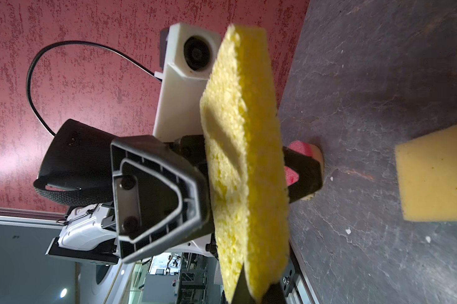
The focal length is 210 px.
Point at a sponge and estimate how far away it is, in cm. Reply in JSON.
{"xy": [238, 102], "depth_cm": 7.5}
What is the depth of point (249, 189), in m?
0.07
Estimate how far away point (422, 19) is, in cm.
23.5
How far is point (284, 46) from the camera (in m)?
0.64
